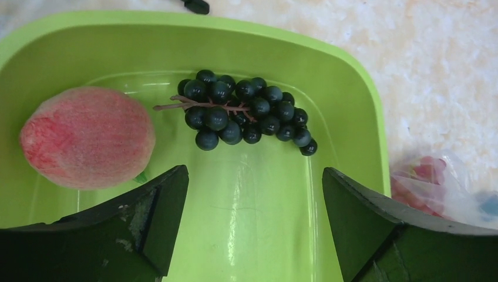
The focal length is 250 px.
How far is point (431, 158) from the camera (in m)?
0.348
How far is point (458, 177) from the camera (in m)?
0.398
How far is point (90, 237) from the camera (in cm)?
6.3
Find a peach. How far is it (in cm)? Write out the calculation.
Pixel: (87, 138)
Edges: (75, 88), (100, 188)
Size in pixels = √((100 - 75)² + (188 - 88)²) = 103 px
Physical size ≈ 6.3 cm
Depth = focal length × physical size / size in pixels = 250 × 6.3 / 103 = 15.3 cm
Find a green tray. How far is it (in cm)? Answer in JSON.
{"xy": [255, 236], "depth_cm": 25.6}
